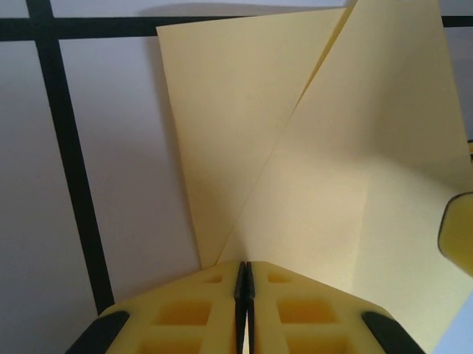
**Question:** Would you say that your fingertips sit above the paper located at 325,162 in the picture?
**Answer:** No

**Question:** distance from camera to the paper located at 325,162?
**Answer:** Around 10.0 cm

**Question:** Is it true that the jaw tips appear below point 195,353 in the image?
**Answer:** No

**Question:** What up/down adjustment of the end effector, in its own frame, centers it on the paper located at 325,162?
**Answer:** 2.6 cm up

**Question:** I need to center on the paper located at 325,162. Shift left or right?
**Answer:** Right

